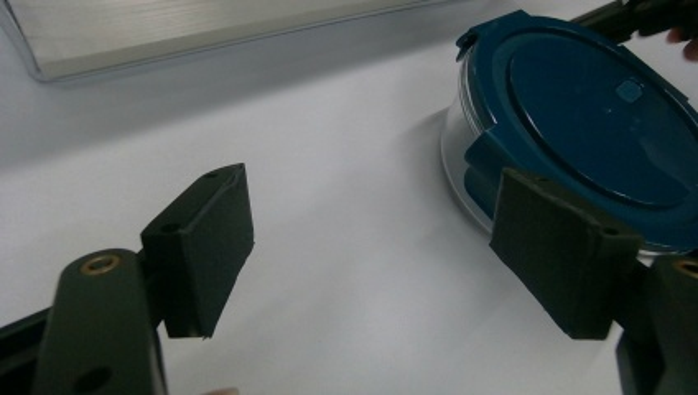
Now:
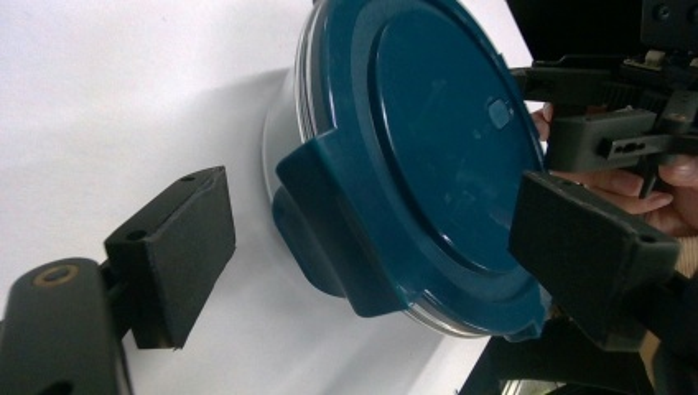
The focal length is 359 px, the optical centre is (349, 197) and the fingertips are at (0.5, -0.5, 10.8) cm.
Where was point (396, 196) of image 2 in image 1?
[551, 161]
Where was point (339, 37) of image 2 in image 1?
[484, 74]
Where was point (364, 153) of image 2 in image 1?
[520, 138]
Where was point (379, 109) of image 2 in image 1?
[522, 112]
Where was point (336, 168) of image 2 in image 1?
[504, 145]
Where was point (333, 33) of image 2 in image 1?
[480, 74]
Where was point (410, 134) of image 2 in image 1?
[551, 122]
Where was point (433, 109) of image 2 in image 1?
[568, 102]
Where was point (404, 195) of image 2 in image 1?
[557, 160]
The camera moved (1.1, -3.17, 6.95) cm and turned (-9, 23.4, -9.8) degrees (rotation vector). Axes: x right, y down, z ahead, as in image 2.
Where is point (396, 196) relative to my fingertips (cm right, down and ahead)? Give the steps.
Same point in image 1: (551, 161)
Lens distortion: small
Without the rotation = (551, 161) rotated by (9, -23.4, 9.8) degrees = (396, 130)
Shift in y = 130 - 196 = -66 px
Pixels from centre = 130 - 197 = -67 px
Depth = (focal length * move down - pixels from centre * move ahead) / shift = (359 * (-3.17) - (-67) * 6.95) / (-66) = (-1138.03 - (-465.65)) / (-66) = -672.38 / (-66) = 10.2 cm
Right of the camera = (x - centre x) * depth / focal length = (396 - 349) * 10.2 / 359 = 1.3 cm
Down from the camera = (y - centre y) * depth / focal length = (196 - 197) * 10.2 / 359 = 0.0 cm
From the fingertips = (right, down, depth) - fingertips = (1.3, 0.0, 10.2) - (0.5, -0.5, 10.8) = (0.8, 0.5, -0.6) cm
Would closing now pinch that exact spot? yes
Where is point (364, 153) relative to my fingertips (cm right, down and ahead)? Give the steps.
Same point in image 1: (520, 138)
Lens distortion: small
Without the rotation = (520, 138) rotated by (9, -23.4, 9.8) degrees = (376, 103)
Shift in y = 103 - 153 = -50 px
Pixels from centre = 103 - 197 = -94 px
Depth = (focal length * move down - pixels from centre * move ahead) / shift = (359 * (-3.17) - (-94) * 6.95) / (-50) = (-1138.03 - (-653.3)) / (-50) = -484.73 / (-50) = 9.7 cm
Right of the camera = (x - centre x) * depth / focal length = (364 - 349) * 9.7 / 359 = 0.4 cm
Down from the camera = (y - centre y) * depth / focal length = (153 - 197) * 9.7 / 359 = -1.2 cm
From the fingertips = (right, down, depth) - fingertips = (0.4, -1.2, 9.7) - (0.5, -0.5, 10.8) = (-0.1, -0.7, -1.1) cm
Would closing now pinch that exact spot? maybe
